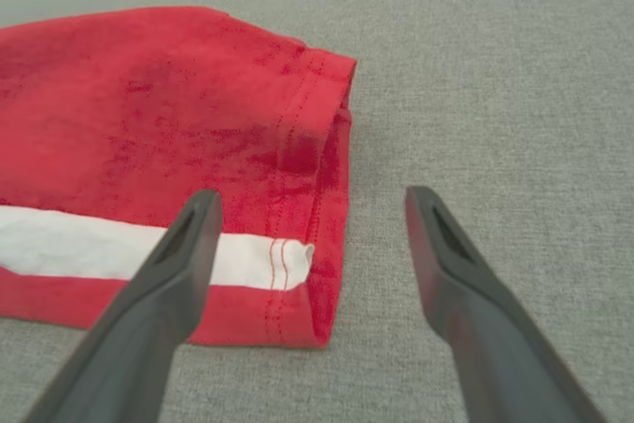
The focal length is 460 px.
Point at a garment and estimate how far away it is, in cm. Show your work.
Position in the image: (43, 137)
Endpoints: (21, 318), (64, 18)
Span in pixels = √((64 − 21)² + (318 − 18)²) = 303 px
Real span ≈ 12.5 cm
Depth = focal length × real span ÷ span in pixels = 460 × 12.5 ÷ 303 = 19.0 cm
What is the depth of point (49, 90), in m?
0.194
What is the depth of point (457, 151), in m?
0.207
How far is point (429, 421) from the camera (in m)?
0.145
